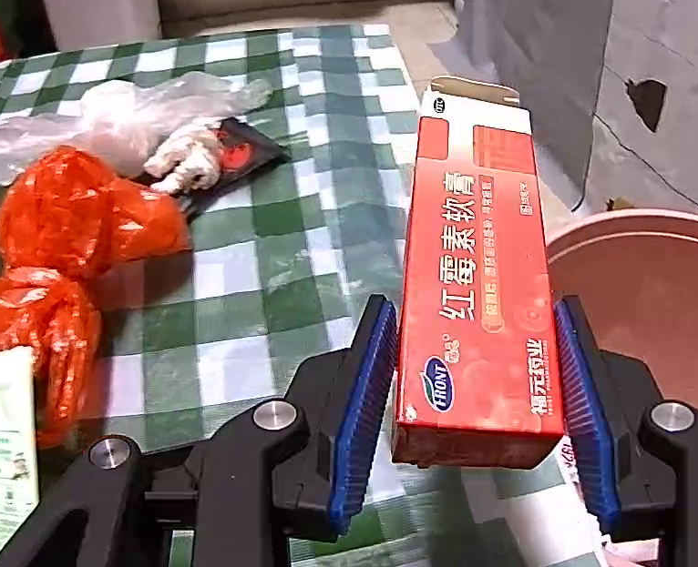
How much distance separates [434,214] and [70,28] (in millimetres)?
927

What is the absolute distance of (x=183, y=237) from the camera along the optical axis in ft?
0.887

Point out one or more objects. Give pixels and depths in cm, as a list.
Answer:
- green checked table (292, 88): 38.2 cm
- long red carton (476, 249): 12.8 cm
- black wrapper (228, 152): 33.1 cm

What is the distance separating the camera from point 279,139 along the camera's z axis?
34.4 cm

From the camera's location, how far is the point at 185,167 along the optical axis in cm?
29.6

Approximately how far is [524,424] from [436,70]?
970 mm

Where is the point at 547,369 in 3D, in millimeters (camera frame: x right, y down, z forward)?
(40, 19, 110)

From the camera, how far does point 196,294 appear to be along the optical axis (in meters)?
0.273

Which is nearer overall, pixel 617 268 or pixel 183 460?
pixel 183 460

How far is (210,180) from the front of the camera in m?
0.304

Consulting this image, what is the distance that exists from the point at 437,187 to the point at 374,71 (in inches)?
11.41

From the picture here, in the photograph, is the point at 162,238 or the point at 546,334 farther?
the point at 162,238

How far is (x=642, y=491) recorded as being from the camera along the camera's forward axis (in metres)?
0.066

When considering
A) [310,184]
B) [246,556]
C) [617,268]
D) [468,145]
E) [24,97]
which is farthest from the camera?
[24,97]

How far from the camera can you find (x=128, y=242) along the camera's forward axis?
248mm

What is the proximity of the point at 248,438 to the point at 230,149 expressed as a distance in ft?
0.906

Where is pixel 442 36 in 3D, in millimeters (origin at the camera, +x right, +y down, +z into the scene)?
(180, -501, 1053)

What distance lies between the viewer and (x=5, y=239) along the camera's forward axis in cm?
22.9
